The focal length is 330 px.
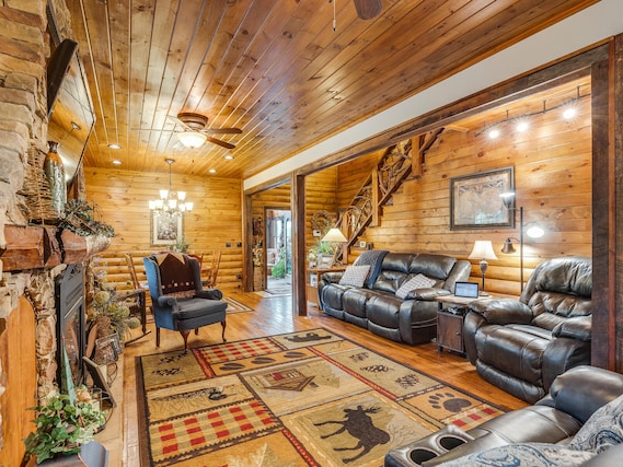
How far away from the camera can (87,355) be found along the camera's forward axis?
8.91 ft

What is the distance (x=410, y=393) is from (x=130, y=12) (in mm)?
3336

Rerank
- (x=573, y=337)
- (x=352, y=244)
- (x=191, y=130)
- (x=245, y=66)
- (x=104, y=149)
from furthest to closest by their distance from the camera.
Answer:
1. (x=352, y=244)
2. (x=104, y=149)
3. (x=191, y=130)
4. (x=245, y=66)
5. (x=573, y=337)

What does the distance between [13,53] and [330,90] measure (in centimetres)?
237

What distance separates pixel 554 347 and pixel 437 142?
3.51 metres

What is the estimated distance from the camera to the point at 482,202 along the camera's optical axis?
4398mm

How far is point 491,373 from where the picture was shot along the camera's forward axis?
285 centimetres

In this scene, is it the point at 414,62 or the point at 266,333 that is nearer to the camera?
the point at 414,62

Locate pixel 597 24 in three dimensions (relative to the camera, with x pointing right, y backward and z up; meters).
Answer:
(1.65, -1.94, 1.21)

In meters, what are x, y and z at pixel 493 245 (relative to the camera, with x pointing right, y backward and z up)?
(2.31, -4.26, -0.16)

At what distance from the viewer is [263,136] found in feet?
15.1

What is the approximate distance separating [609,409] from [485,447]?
44 cm

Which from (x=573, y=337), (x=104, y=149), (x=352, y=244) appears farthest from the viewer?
(x=352, y=244)

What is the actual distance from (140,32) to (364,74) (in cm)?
173

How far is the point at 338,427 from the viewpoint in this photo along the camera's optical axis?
2251mm

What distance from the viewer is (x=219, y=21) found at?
6.93 feet

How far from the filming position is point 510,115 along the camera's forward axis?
4139 mm

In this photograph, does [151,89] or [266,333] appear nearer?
[151,89]

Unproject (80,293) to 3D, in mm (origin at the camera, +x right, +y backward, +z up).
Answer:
(-1812, -2596, -473)

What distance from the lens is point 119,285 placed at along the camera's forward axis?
651 centimetres

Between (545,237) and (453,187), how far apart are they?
4.50 ft

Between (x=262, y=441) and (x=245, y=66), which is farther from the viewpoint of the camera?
(x=245, y=66)

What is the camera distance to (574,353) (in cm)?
218
